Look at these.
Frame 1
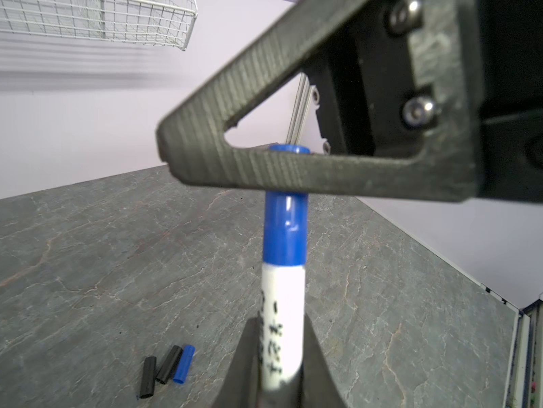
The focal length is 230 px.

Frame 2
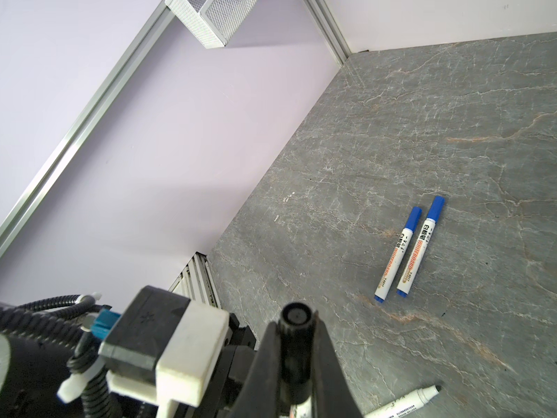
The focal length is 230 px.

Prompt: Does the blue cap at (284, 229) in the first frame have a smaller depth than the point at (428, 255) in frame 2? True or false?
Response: true

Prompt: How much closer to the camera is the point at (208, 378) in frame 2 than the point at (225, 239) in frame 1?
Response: 32.1 centimetres

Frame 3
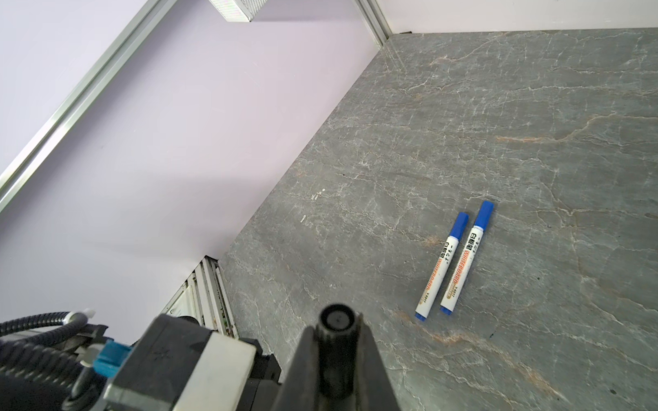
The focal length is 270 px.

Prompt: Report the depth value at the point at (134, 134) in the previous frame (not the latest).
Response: about 55.7 centimetres

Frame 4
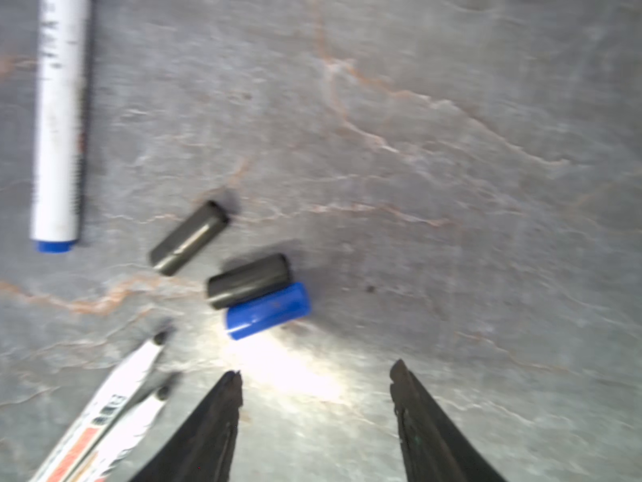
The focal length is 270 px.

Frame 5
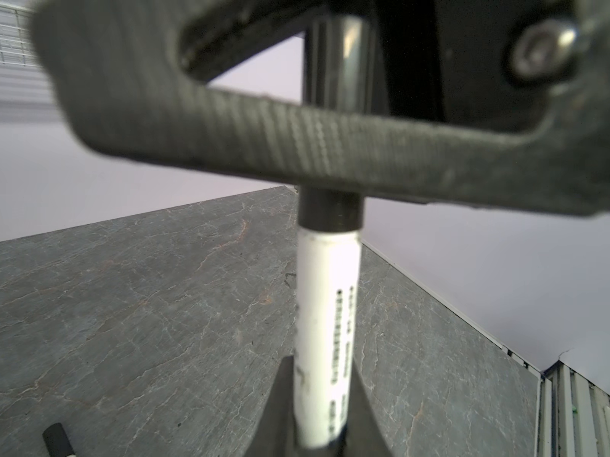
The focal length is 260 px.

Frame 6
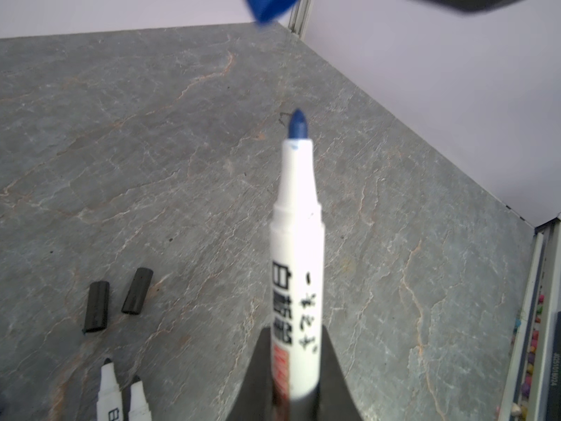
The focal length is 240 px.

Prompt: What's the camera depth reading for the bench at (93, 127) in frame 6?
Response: about 28.9 centimetres

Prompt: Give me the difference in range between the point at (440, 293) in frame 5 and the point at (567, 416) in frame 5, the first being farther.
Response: about 19.9 centimetres

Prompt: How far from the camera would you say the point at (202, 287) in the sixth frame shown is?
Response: about 22.4 centimetres

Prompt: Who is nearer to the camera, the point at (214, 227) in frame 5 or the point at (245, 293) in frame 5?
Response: the point at (245, 293) in frame 5

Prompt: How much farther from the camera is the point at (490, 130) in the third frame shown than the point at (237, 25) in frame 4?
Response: 28.6 centimetres

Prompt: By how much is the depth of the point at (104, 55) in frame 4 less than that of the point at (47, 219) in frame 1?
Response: 27.1 centimetres

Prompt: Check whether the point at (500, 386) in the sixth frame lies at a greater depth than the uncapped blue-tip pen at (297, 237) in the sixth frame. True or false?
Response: true

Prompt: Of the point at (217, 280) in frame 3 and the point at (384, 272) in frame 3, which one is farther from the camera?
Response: the point at (217, 280) in frame 3

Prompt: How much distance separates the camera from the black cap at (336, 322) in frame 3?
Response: about 8.8 centimetres

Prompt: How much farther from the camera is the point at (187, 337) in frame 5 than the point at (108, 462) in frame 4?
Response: 22.6 centimetres

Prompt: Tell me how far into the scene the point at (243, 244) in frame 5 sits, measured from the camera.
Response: about 52.9 centimetres

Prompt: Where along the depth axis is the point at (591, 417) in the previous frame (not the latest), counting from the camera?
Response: about 41.7 centimetres

